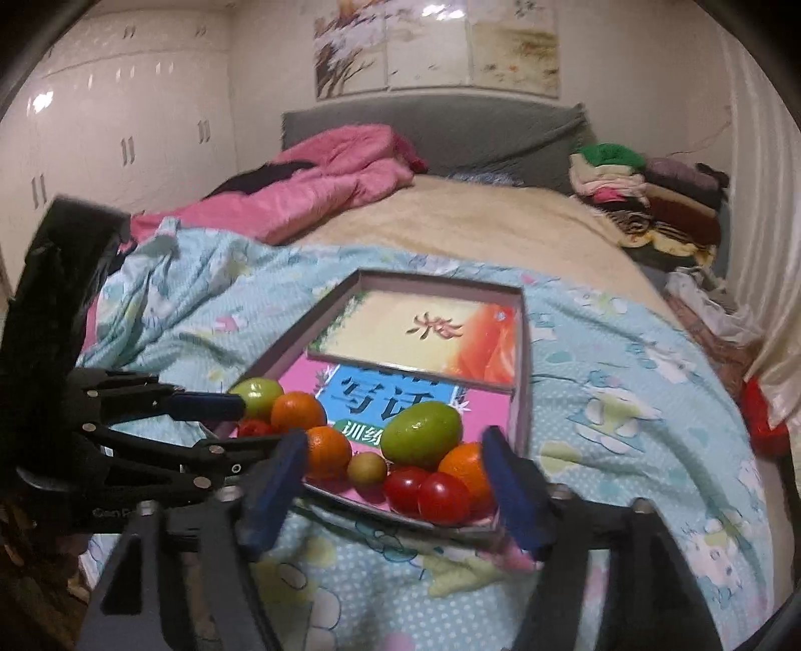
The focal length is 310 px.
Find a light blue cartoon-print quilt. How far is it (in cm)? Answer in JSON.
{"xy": [632, 414], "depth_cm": 19.8}
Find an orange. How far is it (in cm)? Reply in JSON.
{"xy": [329, 448], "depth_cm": 18.0}
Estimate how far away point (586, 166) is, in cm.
123.2
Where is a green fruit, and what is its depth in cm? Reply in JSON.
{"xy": [426, 430], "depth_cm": 18.1}
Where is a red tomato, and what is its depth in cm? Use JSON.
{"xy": [443, 496], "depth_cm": 13.9}
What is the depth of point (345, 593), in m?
0.140
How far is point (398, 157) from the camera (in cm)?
158.2
